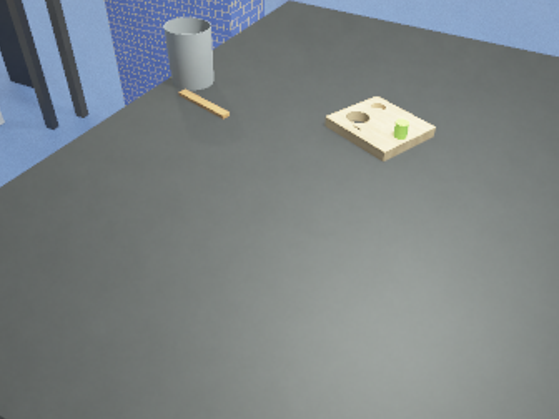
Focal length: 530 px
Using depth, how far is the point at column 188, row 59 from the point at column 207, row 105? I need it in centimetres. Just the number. 9.2
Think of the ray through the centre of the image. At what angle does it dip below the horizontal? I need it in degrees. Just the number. 39
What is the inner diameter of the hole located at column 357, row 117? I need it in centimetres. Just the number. 4.1
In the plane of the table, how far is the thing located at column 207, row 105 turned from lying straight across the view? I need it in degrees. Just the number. 43
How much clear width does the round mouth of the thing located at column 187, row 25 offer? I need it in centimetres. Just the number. 7.9
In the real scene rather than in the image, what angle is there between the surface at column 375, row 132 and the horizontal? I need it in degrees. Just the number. 1
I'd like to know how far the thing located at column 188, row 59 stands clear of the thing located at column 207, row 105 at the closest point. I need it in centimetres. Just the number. 1.0
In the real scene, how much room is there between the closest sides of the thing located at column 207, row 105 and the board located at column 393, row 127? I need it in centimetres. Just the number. 16.6
